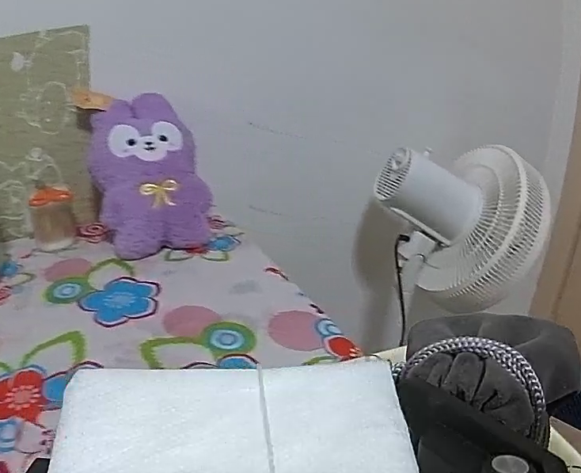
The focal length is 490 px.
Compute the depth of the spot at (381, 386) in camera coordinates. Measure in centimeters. 10.9
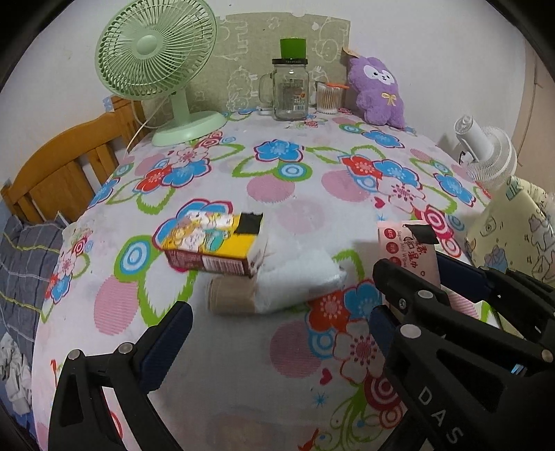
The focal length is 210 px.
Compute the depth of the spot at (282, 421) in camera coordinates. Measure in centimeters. 9.3
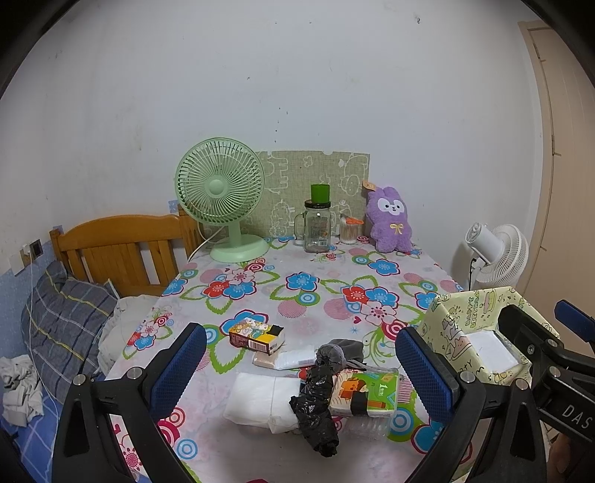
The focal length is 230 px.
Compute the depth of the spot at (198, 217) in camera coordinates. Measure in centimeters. 52.6
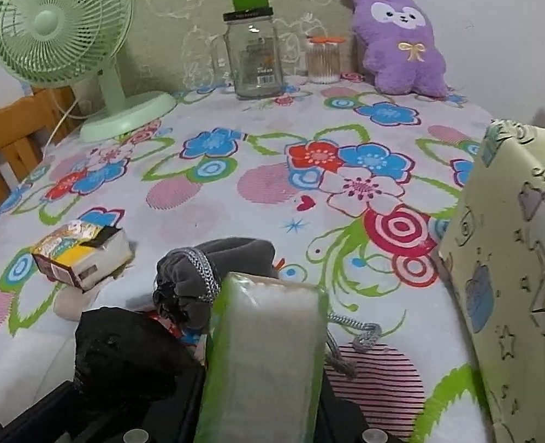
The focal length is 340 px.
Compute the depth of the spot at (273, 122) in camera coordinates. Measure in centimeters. 40.0
